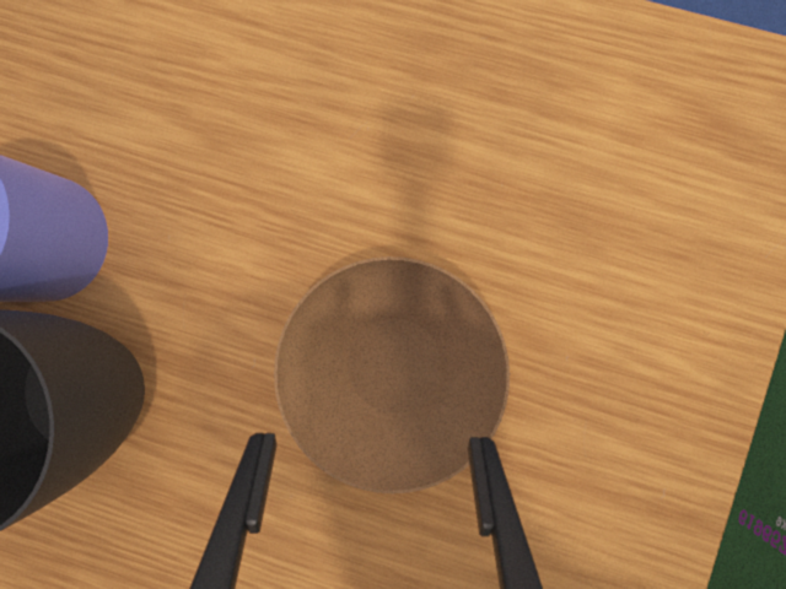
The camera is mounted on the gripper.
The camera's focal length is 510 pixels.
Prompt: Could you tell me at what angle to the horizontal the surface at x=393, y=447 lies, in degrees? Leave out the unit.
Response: 43

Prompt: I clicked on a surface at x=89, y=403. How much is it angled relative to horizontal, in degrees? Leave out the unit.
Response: 88

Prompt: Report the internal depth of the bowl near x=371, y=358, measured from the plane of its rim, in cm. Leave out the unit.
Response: 3.4

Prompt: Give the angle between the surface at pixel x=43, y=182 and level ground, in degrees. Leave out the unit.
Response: 88

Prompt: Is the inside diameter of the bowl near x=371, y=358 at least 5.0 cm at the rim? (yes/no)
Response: yes

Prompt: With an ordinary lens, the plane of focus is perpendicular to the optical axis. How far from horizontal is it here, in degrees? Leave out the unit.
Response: 4

